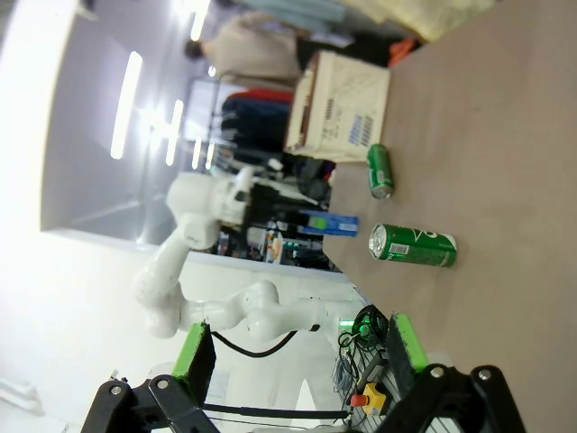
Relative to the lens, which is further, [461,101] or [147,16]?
[147,16]

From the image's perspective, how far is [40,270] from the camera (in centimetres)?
165.2

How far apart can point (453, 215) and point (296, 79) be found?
2189 mm

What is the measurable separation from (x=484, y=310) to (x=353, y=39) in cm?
204.8

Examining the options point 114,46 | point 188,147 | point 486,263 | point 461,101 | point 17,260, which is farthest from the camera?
point 188,147

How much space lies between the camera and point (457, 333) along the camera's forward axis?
412mm

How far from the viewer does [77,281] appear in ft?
5.574

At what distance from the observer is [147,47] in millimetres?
2888

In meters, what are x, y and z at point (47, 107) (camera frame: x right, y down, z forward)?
(-1.507, -0.712, 1.518)

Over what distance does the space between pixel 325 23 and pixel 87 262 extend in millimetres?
2088

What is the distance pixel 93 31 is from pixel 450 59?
2.758 m

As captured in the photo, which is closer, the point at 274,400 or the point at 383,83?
the point at 383,83

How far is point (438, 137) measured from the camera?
543mm

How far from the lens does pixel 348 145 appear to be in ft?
2.635

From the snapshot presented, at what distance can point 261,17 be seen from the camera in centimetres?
223.9

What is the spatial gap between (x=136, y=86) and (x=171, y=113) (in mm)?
795

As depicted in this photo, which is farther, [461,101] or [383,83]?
[383,83]

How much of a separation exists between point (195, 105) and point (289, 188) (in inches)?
95.99

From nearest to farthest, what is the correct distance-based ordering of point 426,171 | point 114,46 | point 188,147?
point 426,171
point 114,46
point 188,147

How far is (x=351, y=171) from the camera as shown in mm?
1022

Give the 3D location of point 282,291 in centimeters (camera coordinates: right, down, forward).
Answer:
(-5.9, 39.5, 187.9)

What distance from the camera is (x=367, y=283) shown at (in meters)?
0.759

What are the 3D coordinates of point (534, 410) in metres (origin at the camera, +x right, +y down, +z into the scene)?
(0.258, 0.200, 0.239)
